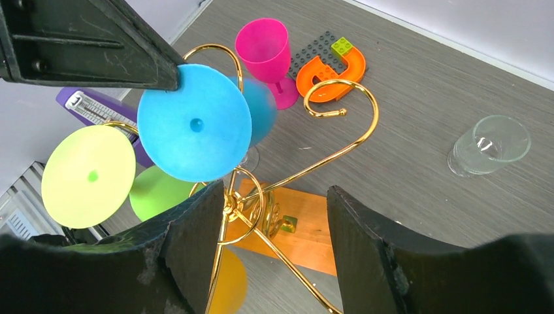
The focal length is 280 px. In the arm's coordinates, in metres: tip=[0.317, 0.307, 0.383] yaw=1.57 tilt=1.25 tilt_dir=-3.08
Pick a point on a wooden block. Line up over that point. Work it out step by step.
Wooden block: at (304, 245)
Going straight down, the gripper lands at: (317, 240)
Offset right in the image ≈ -0.022 m
Offset up in the image ≈ -0.008 m
Image right, in the arm's axes = (cos(yaw), sin(yaw)) = (cos(1.57), sin(1.57)) = (0.001, 1.000)
Image up, in the arm's axes = (-sin(yaw), cos(yaw)) = (-1.000, 0.001)
Move = offset right * image right + offset up * image up = -0.022 * (0.001, 1.000) + (-0.008) * (-1.000, 0.001) = (0.008, -0.022) m
Target = tip + move = (0.317, 0.307) + (0.008, -0.022) = (0.325, 0.285) m
Length of the move = sqrt(0.008^2 + (-0.022)^2) = 0.023 m
Lined up already (within 0.02 m)? 0.023 >= 0.02, so no
